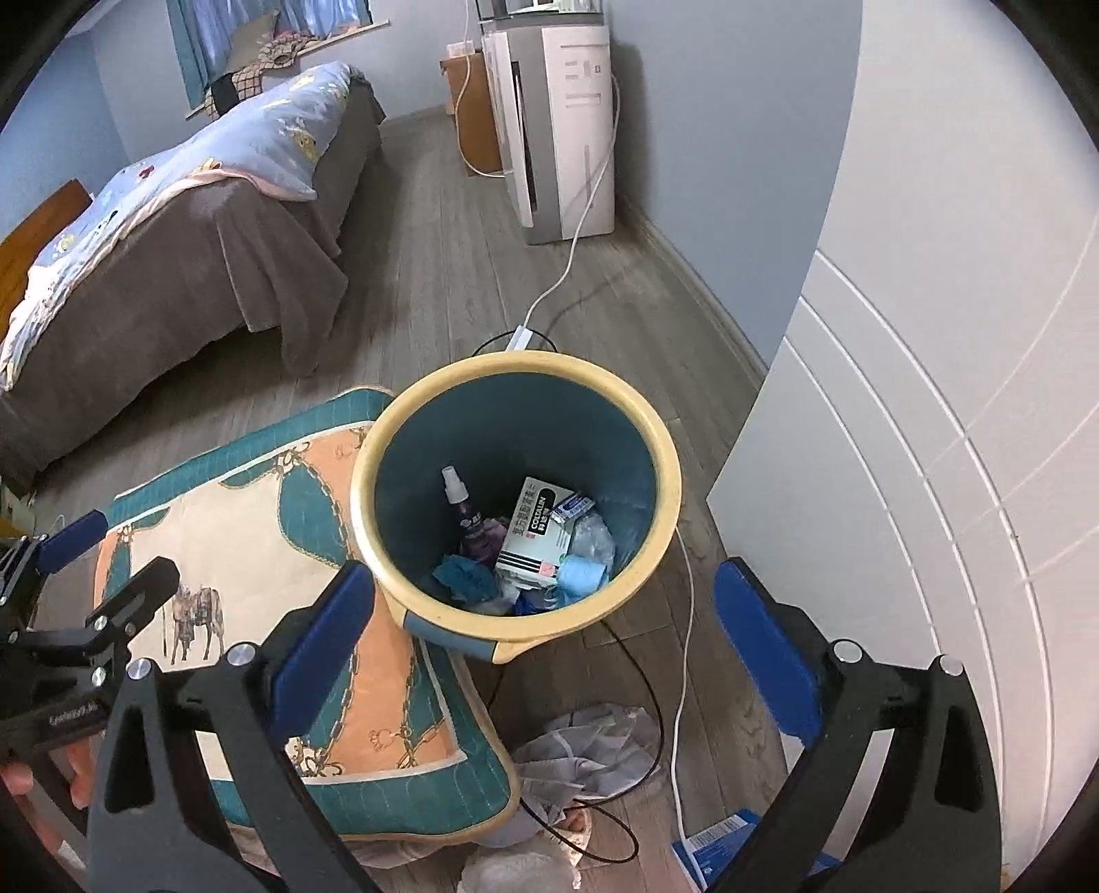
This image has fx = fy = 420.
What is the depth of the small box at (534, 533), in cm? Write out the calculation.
Real span ≈ 7.0 cm
Endpoints: (509, 525), (568, 545)
Span in the image = √((568 - 509)² + (545 - 525)²) = 62 px
Depth = focal length × real span / span in the image = 420 × 7.0 / 62 = 47.4 cm
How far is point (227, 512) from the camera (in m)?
0.361
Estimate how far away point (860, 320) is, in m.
0.210
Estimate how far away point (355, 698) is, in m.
0.255
